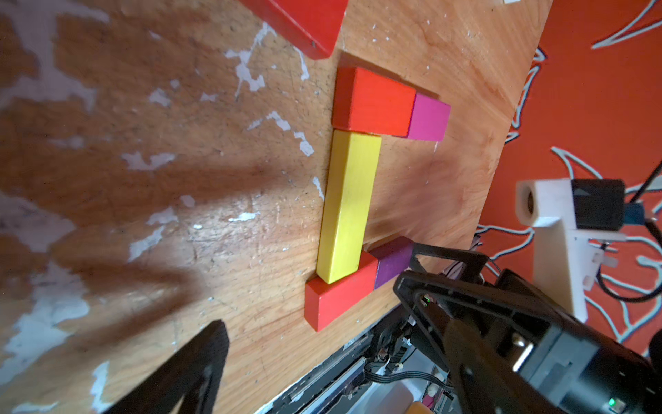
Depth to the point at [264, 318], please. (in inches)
roughly 5.4 in
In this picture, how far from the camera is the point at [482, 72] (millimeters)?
roughly 253 mm
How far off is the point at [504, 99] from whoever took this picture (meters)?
roughly 0.342 m
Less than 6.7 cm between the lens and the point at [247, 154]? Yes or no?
no
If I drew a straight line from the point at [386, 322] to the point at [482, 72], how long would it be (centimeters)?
roughly 28.4 cm
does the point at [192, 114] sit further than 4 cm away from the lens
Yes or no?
yes
